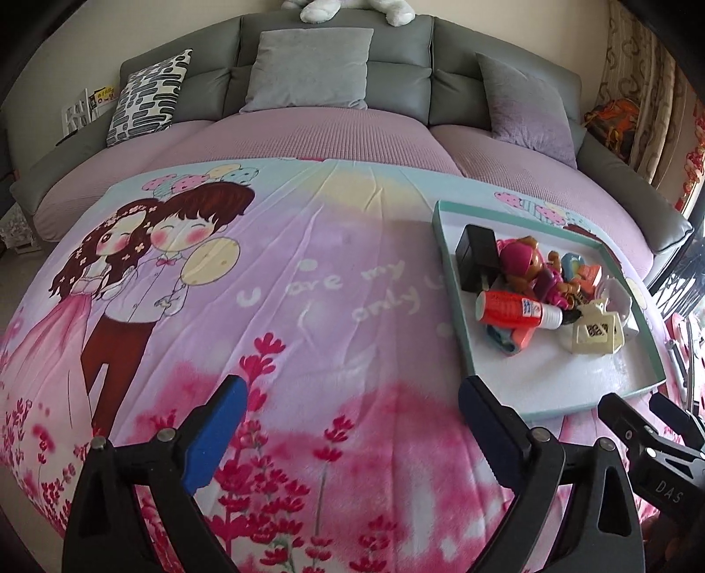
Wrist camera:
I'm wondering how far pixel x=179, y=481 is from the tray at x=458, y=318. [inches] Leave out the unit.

7.7

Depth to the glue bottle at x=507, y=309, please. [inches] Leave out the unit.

6.8

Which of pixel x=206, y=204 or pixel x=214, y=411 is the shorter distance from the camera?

pixel x=214, y=411

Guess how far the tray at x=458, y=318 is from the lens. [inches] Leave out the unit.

7.6

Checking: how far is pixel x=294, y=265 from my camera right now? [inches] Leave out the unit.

9.5

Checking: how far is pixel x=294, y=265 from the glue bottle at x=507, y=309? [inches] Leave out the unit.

7.2

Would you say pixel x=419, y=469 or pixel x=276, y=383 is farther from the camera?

pixel x=276, y=383

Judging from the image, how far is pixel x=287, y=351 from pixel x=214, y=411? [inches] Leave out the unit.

4.2

